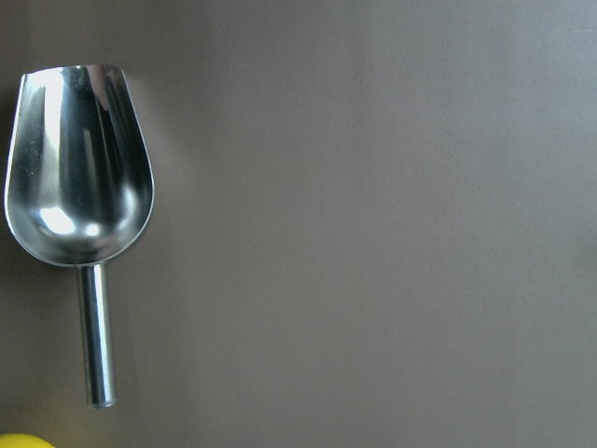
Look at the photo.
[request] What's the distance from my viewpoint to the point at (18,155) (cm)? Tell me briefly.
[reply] Around 29.3 cm.
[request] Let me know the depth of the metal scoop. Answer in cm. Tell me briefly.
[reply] Close to 30.8 cm.
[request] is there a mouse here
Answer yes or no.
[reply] no
